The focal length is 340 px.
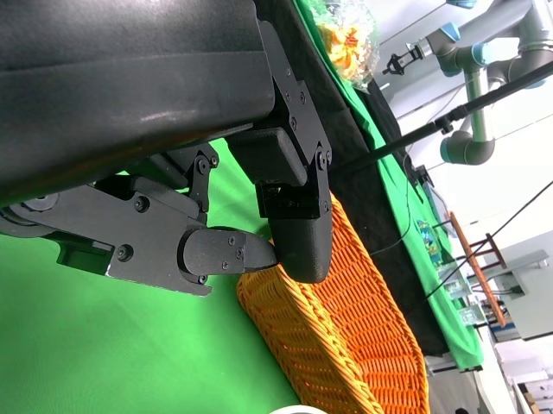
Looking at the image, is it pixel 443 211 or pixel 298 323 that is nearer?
pixel 298 323

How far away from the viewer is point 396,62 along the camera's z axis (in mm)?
1197

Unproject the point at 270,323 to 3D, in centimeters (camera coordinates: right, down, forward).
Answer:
(-1.1, 10.9, 32.1)

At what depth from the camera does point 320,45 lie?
2.504 feet

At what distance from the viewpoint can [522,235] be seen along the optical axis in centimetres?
167.9

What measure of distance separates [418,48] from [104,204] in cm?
132.2

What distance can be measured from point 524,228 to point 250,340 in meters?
1.83

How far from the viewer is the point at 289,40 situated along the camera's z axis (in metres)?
0.75

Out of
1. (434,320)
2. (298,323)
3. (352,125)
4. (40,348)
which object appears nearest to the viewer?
(40,348)

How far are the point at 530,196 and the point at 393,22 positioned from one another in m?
1.06

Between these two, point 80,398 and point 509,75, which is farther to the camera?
point 509,75

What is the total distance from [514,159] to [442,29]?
0.87 meters

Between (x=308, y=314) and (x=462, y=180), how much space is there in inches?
67.99

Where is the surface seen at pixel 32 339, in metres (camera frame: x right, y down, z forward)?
(-0.134, 0.071, 0.180)

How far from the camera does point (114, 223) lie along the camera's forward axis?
0.08 meters

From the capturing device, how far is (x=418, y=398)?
410 millimetres

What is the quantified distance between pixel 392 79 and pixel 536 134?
31.79 inches

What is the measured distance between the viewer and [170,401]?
230 mm

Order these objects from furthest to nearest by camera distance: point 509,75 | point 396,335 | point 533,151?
point 533,151 > point 509,75 > point 396,335

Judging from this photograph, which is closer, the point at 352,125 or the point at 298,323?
the point at 298,323

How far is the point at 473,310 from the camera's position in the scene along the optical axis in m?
0.94

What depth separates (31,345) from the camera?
0.585 ft

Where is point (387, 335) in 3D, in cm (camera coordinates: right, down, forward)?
(14.1, 17.2, 45.4)
